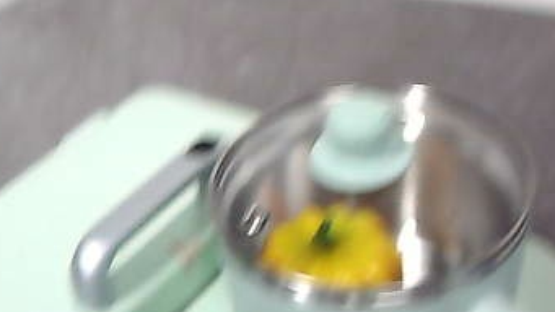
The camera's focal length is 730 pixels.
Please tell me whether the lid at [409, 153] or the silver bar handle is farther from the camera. The silver bar handle.
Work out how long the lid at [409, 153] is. About 153 millimetres.
